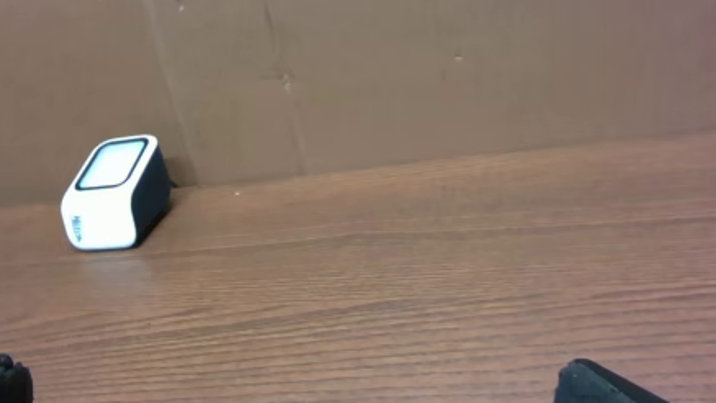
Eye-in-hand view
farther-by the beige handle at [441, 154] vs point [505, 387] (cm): Not in the image
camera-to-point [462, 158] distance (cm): 62.2
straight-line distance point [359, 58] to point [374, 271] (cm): 25.5
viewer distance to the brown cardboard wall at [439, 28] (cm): 56.2
